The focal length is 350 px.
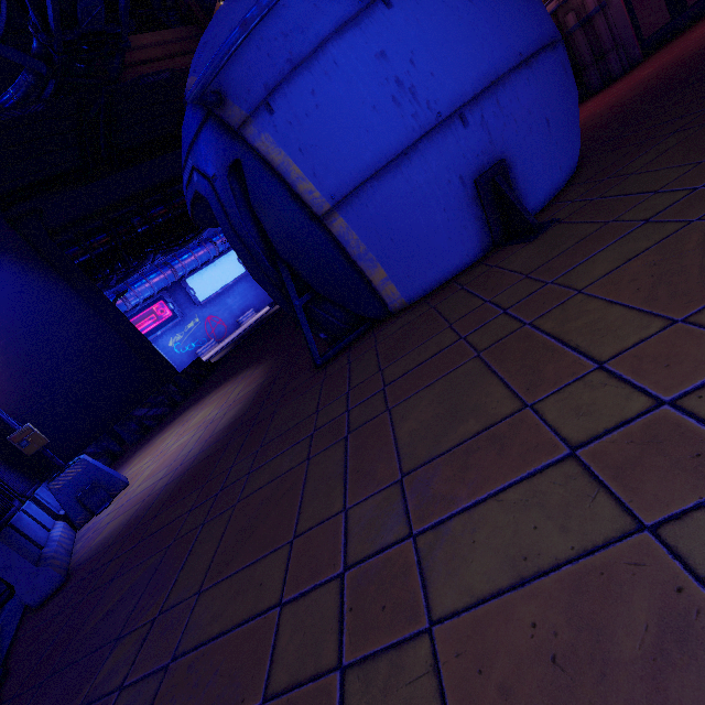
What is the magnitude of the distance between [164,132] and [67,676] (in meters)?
20.4

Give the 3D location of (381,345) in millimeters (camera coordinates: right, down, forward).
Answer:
(378, -93, 4570)

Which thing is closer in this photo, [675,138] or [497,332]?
[497,332]

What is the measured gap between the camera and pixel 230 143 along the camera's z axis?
187 inches

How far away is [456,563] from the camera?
5.12 ft

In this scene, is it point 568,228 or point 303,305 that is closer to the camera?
point 568,228

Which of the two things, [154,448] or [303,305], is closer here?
[303,305]

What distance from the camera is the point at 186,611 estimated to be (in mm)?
2496

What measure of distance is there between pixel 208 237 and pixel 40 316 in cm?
2535

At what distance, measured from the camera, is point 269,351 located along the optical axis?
1025 cm

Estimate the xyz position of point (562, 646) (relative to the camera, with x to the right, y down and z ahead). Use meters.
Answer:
(0.67, 0.93, 1.12)

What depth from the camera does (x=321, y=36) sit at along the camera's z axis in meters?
4.05

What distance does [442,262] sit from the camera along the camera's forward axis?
4863 millimetres

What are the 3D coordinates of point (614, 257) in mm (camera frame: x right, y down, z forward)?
(2092, -762, 2818)

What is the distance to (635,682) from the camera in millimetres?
968

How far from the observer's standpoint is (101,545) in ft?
16.4

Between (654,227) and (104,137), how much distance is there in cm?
1888

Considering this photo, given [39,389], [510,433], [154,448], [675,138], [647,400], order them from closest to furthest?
[647,400], [510,433], [675,138], [154,448], [39,389]

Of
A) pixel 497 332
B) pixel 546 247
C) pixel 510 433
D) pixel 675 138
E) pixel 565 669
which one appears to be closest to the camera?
pixel 565 669

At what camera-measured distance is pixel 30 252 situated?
544 inches

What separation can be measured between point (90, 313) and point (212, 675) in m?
16.6

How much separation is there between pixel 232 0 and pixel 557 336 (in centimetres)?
610

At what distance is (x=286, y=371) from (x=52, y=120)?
1334 cm
